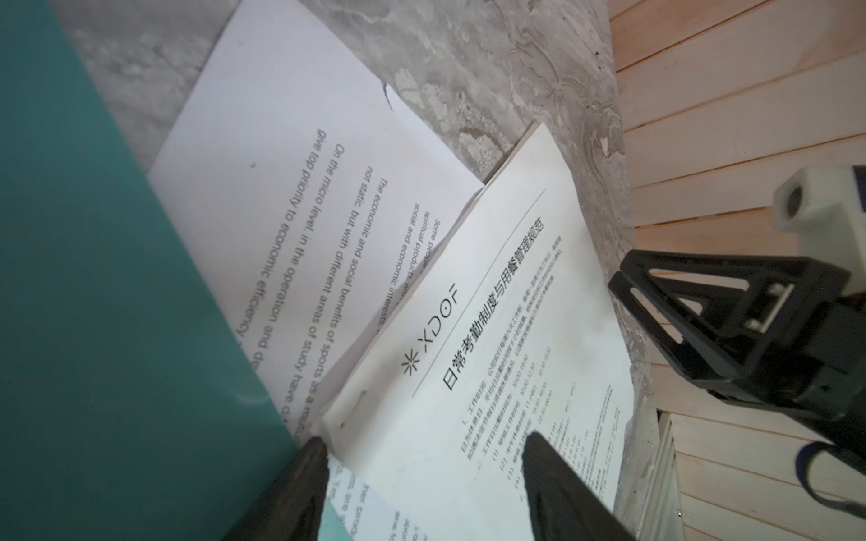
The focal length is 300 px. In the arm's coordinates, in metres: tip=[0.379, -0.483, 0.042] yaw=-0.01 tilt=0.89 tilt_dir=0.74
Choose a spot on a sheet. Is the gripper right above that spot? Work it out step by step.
Sheet: pixel (311, 188)
Spot straight below the gripper: (377, 430)
Error right in the picture ≈ -0.029 m
Error up in the picture ≈ 0.078 m
Picture right, in the arm's axes = (cos(yaw), sin(yaw)) = (cos(-0.01), sin(-0.01)) = (1.000, -0.010)
Picture up, in the arm's axes = (-sin(yaw), cos(yaw)) = (0.010, 1.000)
Move = error right × picture right + error up × picture up = -0.029 × (1.000, -0.010) + 0.078 × (0.010, 1.000) = (-0.028, 0.078) m
Goal = tip + move = (0.379, -0.483) + (-0.028, 0.078) = (0.351, -0.405) m
Distance to move = √((-0.028)² + 0.078²) = 0.083 m
Lined up (within 0.02 m)? 0.083 ≥ 0.02, so no
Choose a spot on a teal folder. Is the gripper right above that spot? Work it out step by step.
Teal folder: pixel (145, 442)
Spot straight below the gripper: (377, 430)
Error right in the picture ≈ -0.064 m
Error up in the picture ≈ 0.013 m (measured in the arm's xy plane; from this camera angle, the point appears below the landing spot)
Picture right, in the arm's axes = (cos(yaw), sin(yaw)) = (cos(-0.01), sin(-0.01)) = (1.000, -0.010)
Picture up, in the arm's axes = (-sin(yaw), cos(yaw)) = (0.010, 1.000)
Move = error right × picture right + error up × picture up = -0.064 × (1.000, -0.010) + 0.013 × (0.010, 1.000) = (-0.064, 0.014) m
Goal = tip + move = (0.379, -0.483) + (-0.064, 0.014) = (0.315, -0.469) m
Distance to move = √((-0.064)² + 0.014²) = 0.066 m
Lined up (within 0.02 m)? 0.066 ≥ 0.02, so no
